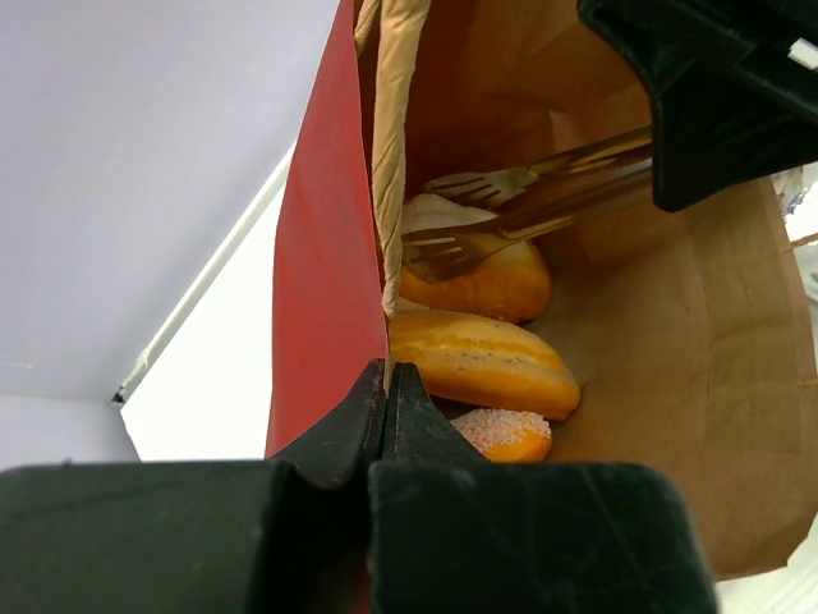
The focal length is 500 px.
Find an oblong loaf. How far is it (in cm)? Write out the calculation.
Location: (481, 361)
Endpoints: (475, 403), (494, 320)
Size in pixels = √((494 - 475)² + (403 - 320)²) = 85 px
Physical size ≈ 5.4 cm
Depth = focal length · physical size / size in pixels = 500 · 5.4 / 85 = 31.8 cm
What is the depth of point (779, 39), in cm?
14.1
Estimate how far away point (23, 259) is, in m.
0.473
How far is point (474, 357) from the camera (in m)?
0.293
